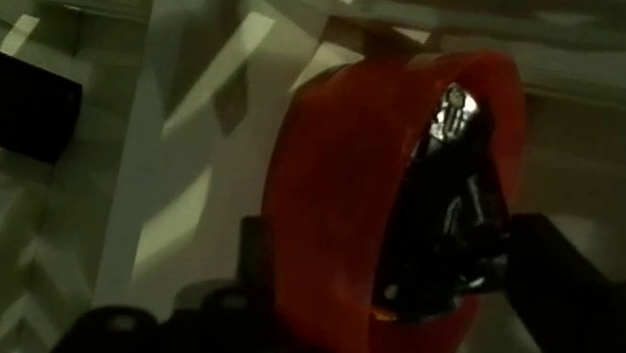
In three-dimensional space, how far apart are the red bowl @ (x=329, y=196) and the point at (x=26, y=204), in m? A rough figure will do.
About 0.39 m

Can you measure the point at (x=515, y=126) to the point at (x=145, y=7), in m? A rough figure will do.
About 0.19 m

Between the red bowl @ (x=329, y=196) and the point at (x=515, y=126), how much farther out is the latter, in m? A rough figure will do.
About 0.05 m

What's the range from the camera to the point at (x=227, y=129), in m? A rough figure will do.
About 0.20 m

